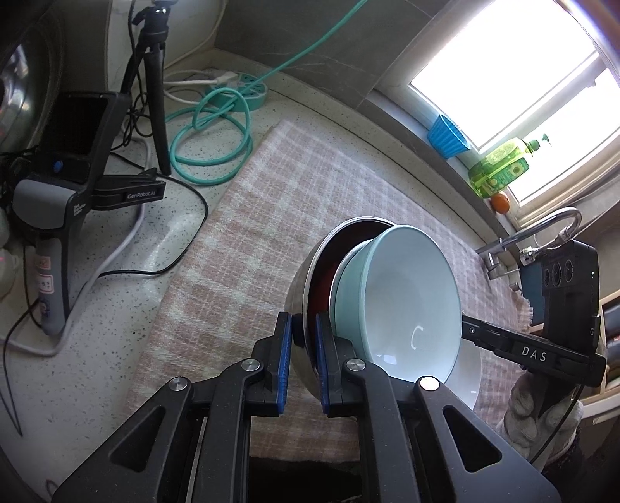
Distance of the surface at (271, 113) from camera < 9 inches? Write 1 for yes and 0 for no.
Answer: 0
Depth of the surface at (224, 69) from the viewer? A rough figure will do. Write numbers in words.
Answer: Fifteen inches.
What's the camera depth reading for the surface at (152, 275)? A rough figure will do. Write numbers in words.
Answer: Eight inches.
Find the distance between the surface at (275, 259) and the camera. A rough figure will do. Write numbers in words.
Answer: Ten inches.
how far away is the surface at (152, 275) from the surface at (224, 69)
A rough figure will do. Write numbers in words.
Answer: Eighteen inches.
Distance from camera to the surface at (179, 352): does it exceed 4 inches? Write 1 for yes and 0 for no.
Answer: 1
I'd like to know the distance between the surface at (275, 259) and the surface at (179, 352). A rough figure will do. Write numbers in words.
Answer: Five inches.
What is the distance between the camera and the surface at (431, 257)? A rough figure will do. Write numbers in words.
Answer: Six inches.
